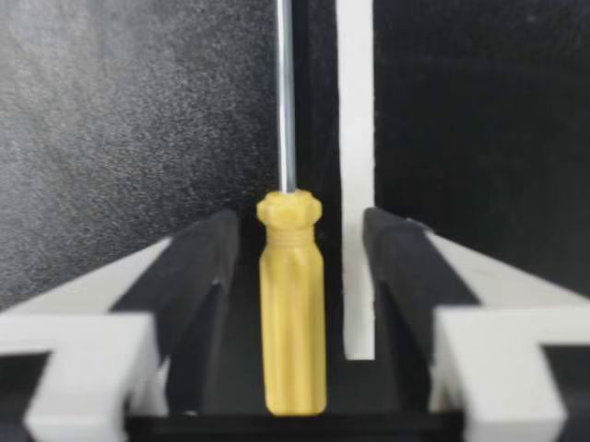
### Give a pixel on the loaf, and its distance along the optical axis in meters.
Not visible

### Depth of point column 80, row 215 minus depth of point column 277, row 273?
0.030 meters

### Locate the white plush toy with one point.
Not in frame

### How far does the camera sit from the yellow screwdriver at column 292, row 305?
0.142 meters

